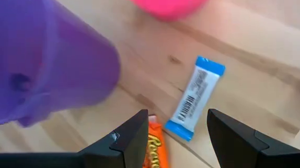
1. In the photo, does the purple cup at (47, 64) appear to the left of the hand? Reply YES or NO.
YES
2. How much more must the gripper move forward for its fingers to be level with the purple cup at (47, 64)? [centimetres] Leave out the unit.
3.7
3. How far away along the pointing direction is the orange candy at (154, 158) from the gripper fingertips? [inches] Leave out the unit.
2.3
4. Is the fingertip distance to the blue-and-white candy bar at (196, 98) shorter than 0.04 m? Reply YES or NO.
NO
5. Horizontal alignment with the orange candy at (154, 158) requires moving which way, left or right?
left
